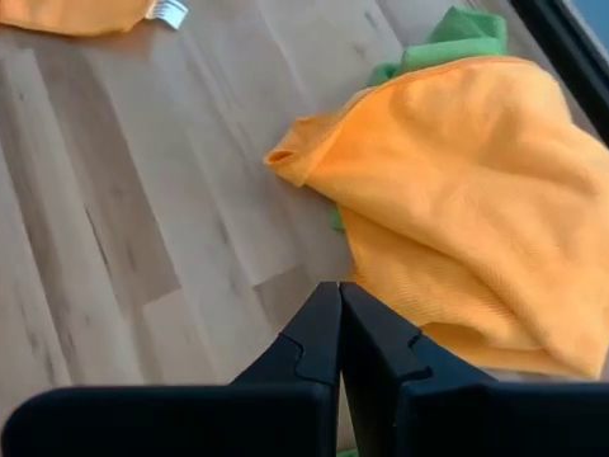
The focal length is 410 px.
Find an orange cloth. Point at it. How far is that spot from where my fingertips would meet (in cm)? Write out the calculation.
Where the fingertips would meet: at (344, 300), depth ≈ 10.9 cm
Orange cloth: at (505, 221), depth ≈ 23.4 cm
Ahead = object depth − fingertip depth = 23.4 − 10.9 = 12.5 cm
Right of the fingertips ≈ 10.4 cm
Down from the fingertips ≈ -2.4 cm
Distance = √(ahead² + right² + down²) = √(12.5² + 10.4² + (-2.4)²) = 16.4 cm
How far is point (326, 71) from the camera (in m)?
0.317
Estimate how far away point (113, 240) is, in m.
0.289
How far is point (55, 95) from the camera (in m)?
0.316
